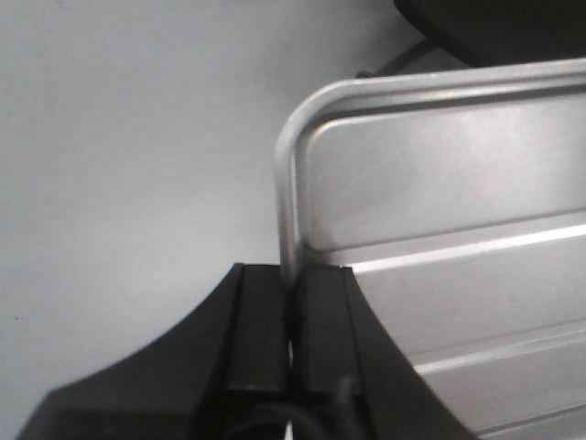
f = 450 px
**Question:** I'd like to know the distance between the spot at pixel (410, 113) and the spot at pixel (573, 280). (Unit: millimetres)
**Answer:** I'd say 91 mm.

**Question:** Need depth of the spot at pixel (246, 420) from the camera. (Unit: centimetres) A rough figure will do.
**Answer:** Its depth is about 8 cm.

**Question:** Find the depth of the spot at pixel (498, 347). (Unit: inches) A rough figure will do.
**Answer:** That's 6 in.

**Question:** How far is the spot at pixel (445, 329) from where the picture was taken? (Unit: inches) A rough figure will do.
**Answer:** The depth is 6 in.

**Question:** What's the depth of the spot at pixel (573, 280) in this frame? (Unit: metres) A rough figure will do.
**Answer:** 0.16 m, roughly.

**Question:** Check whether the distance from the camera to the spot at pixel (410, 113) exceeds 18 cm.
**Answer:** No

